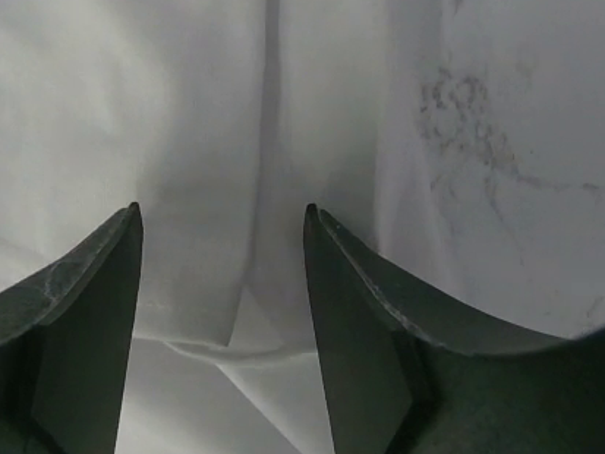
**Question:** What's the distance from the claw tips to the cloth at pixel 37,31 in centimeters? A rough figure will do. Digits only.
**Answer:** 8

